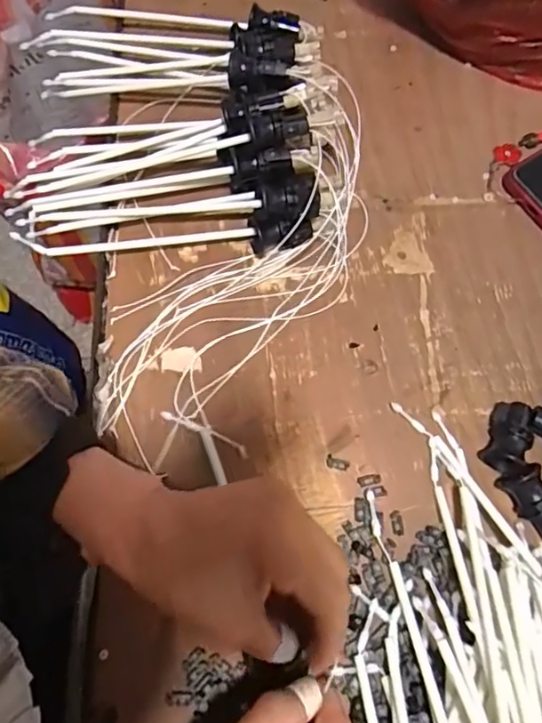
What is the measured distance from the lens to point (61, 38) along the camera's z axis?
46.4 centimetres

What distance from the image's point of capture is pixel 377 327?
430mm

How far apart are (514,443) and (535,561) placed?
0.235 ft

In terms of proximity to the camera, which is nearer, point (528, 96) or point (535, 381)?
point (535, 381)

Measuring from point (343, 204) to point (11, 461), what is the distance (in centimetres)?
28.3

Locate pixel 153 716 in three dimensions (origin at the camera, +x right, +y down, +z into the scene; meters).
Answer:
(-0.067, 0.200, 0.349)

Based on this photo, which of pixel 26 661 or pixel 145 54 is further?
pixel 145 54

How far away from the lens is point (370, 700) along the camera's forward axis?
0.34m

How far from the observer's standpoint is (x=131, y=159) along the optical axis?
0.44 meters

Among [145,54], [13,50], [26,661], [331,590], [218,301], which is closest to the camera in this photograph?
[331,590]

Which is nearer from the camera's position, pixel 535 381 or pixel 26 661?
pixel 26 661

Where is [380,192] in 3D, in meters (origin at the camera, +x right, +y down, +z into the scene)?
(0.092, -0.142, 0.462)

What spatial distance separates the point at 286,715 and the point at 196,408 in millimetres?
186

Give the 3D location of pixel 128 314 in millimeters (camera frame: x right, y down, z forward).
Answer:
(-104, -36, 418)

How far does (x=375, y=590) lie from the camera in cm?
37.4

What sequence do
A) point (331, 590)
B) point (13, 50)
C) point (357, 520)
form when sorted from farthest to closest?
point (13, 50) > point (357, 520) > point (331, 590)

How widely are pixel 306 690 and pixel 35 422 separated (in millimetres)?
185

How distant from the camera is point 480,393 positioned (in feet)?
1.37

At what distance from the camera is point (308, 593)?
26.6cm

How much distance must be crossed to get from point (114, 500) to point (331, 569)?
10.6 cm

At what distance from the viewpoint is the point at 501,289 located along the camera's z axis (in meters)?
0.44

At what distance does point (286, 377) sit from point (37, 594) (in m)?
0.20

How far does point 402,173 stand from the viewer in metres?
0.47
